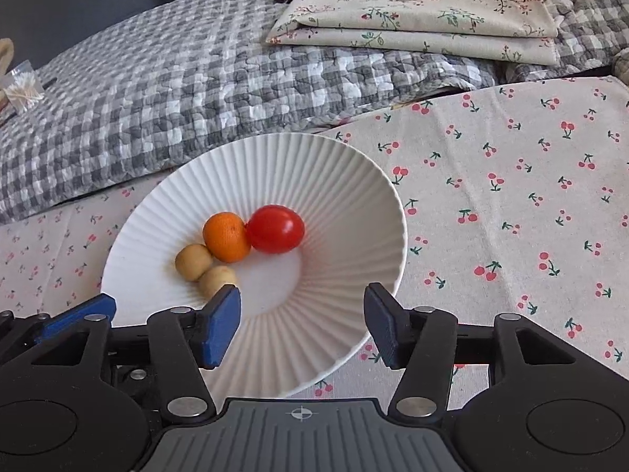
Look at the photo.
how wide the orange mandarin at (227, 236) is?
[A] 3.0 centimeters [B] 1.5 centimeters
[A]

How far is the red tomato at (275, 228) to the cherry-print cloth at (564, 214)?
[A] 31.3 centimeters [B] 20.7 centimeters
[B]

